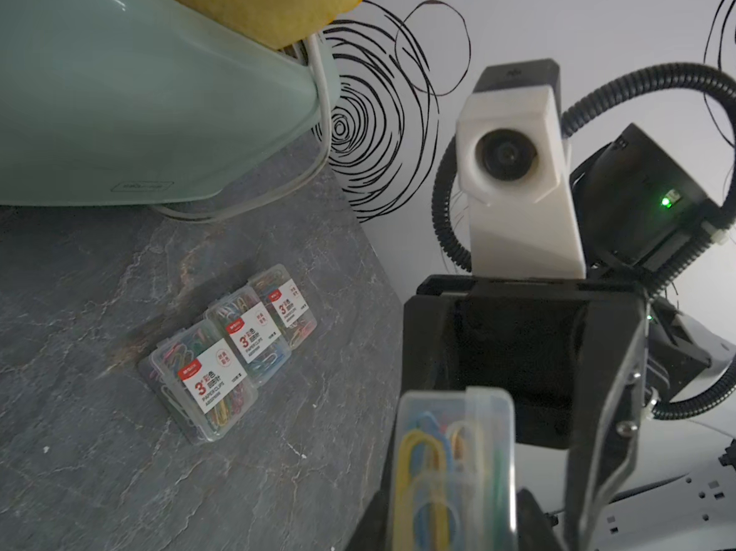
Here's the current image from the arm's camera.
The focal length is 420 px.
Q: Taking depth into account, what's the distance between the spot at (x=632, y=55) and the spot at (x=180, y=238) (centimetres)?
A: 60.8
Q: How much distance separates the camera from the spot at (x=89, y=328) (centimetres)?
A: 29.8
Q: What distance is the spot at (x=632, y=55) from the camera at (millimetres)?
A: 533
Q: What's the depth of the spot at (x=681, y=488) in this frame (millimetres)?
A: 370
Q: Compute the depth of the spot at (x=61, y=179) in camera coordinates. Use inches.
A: 10.6
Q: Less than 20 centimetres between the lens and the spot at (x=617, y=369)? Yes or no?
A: yes
